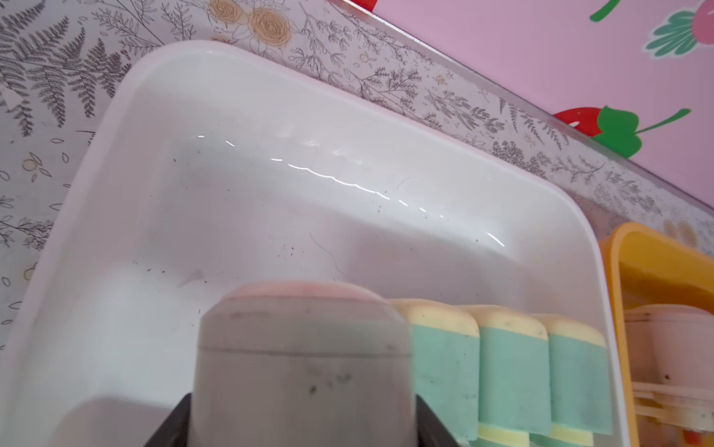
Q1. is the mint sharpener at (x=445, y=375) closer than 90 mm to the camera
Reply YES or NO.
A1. NO.

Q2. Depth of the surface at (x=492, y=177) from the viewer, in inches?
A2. Around 11.1 in.

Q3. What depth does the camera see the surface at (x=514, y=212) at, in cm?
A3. Around 31.9 cm.

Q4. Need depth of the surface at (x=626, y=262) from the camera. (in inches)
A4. Around 14.5 in.

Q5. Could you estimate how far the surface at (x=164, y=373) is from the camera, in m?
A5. Around 0.177 m.

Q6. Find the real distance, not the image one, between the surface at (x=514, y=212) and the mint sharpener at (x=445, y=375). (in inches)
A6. Around 7.4 in.

